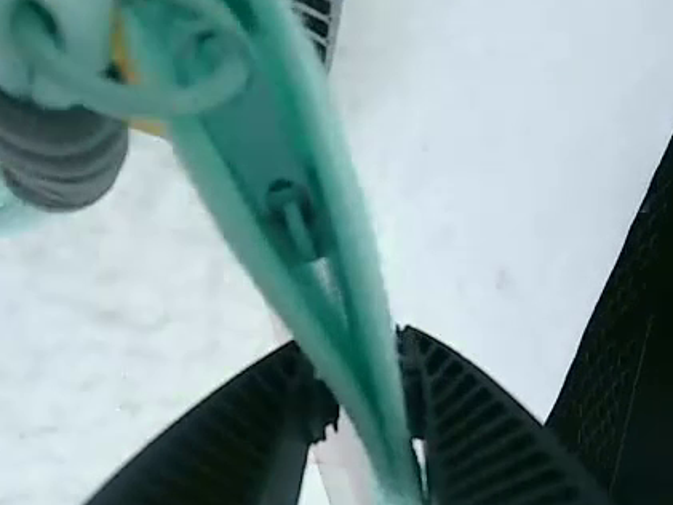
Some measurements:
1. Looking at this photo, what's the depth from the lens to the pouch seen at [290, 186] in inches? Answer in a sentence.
The pouch seen at [290, 186] appears at a camera distance of 4.5 inches.
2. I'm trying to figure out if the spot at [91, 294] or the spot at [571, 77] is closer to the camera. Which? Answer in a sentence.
Out of the spot at [91, 294] and the spot at [571, 77], closest to the camera is the spot at [91, 294].
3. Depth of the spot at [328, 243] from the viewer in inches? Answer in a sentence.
From the viewpoint of this photo, the spot at [328, 243] is 4.6 inches away.
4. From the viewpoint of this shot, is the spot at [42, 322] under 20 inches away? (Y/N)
Y.
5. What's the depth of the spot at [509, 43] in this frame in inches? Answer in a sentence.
From the viewpoint of this photo, the spot at [509, 43] is 16.1 inches away.
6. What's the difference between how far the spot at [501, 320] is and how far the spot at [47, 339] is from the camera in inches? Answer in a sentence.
In this image, the spot at [501, 320] is behind the spot at [47, 339] by roughly 6.4 inches.
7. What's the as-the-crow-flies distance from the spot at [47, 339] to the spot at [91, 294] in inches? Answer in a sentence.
The straight-line distance between the spot at [47, 339] and the spot at [91, 294] is 1.0 inches.
